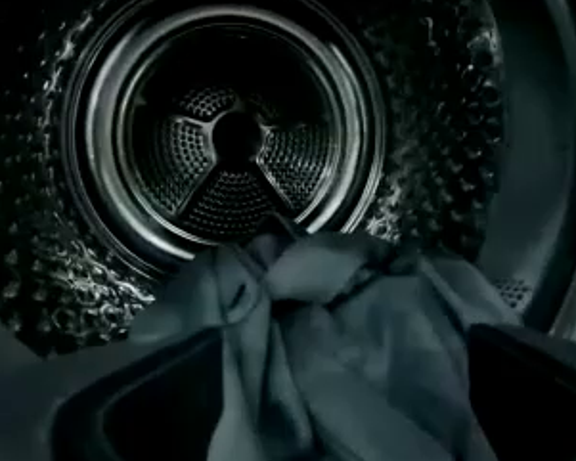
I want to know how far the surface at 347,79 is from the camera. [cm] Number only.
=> 50.5
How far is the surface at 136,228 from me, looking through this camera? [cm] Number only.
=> 50.1
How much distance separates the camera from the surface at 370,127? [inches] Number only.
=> 21.2
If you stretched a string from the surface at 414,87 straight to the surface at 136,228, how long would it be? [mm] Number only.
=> 539
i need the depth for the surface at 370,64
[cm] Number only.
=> 48.3
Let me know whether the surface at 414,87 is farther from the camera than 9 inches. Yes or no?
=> Yes.
